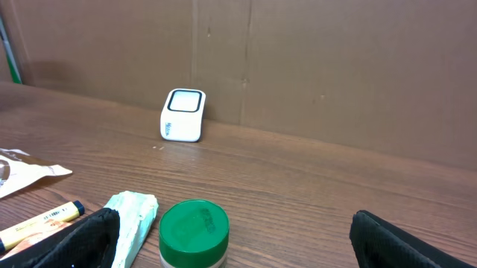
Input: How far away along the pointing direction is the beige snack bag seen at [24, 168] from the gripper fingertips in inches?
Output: about 9.1 inches
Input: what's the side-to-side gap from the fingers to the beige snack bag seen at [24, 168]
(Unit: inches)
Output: left by 12.6 inches
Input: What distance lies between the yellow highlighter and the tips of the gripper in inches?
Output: about 12.5 inches
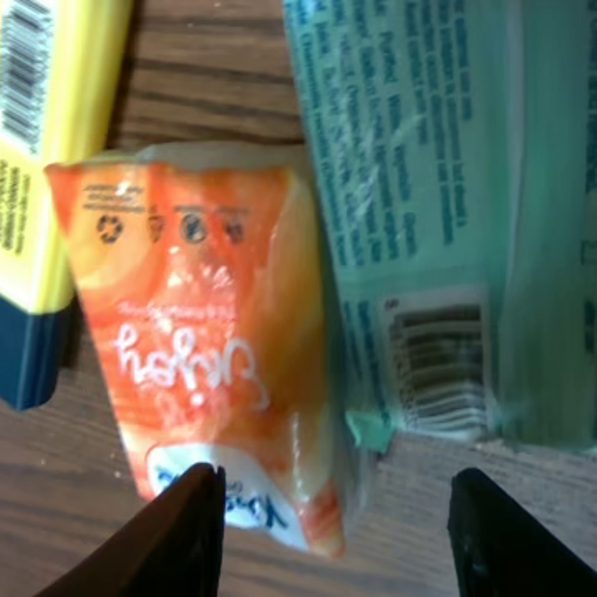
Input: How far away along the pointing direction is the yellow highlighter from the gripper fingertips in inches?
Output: about 1.2 inches
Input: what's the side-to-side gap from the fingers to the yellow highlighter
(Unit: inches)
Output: left by 2.0 inches
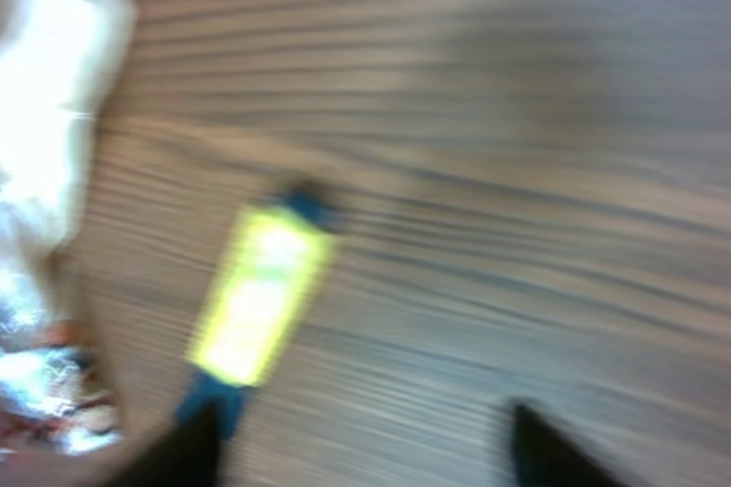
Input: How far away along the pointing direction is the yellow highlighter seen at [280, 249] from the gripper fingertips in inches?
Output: about 3.2 inches
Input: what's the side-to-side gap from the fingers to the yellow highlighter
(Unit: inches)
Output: left by 1.3 inches
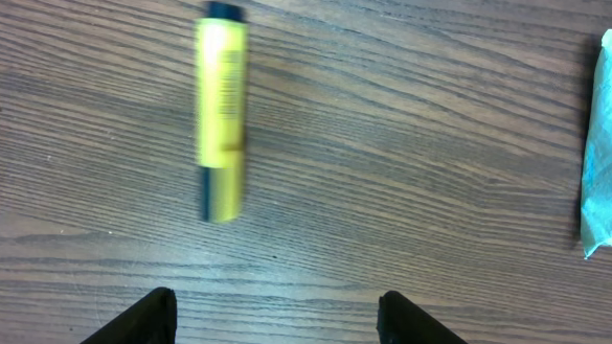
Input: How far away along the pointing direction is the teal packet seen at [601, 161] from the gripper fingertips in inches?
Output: about 4.3 inches
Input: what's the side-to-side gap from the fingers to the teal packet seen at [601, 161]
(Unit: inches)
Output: right by 7.1 inches
